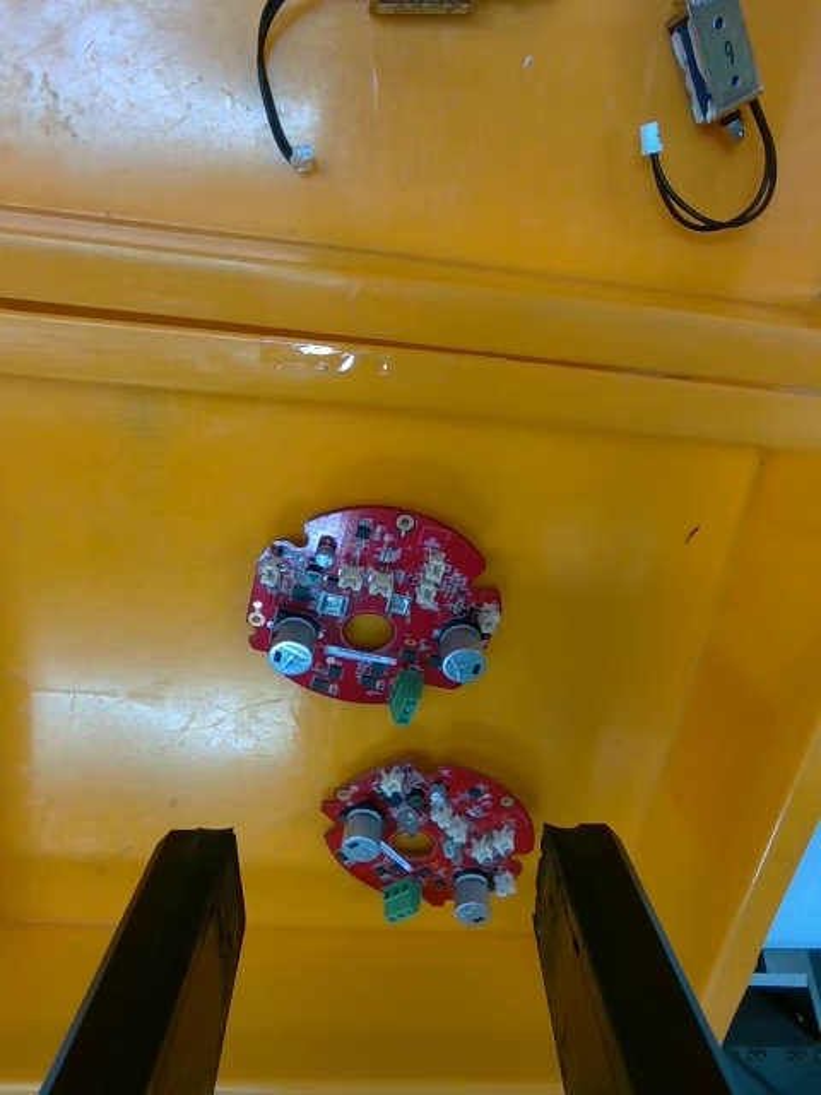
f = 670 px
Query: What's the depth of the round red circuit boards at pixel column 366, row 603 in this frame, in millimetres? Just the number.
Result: 247
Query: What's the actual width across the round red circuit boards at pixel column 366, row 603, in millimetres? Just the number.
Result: 91
